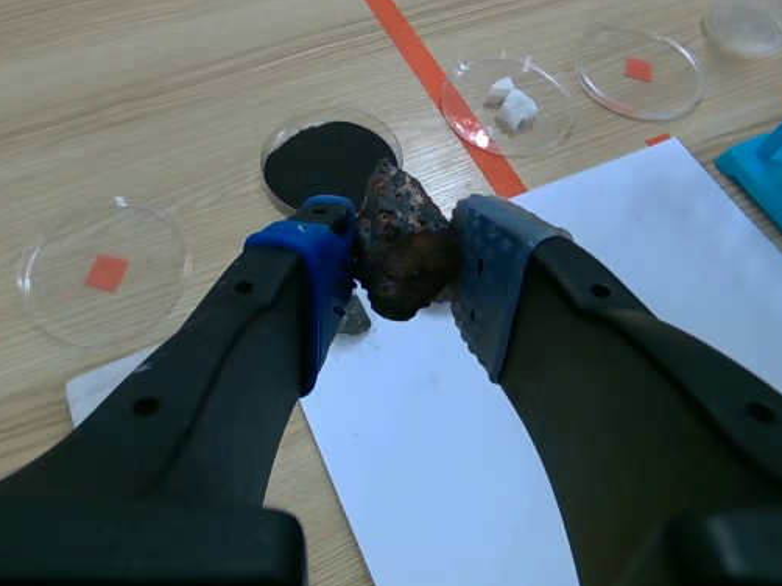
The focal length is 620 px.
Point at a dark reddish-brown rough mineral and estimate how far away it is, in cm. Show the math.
Location: (394, 237)
Opposite edges: (358, 258), (443, 215)
Apparent size = sqrt((443 - 358)^2 + (258 - 215)^2) = 95 px
Physical size: about 2.3 cm
Depth = focal length * physical size / apparent size = 620 * 2.3 / 95 = 15.0 cm
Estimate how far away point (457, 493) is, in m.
0.287
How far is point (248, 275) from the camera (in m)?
0.109
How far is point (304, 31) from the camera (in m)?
0.460
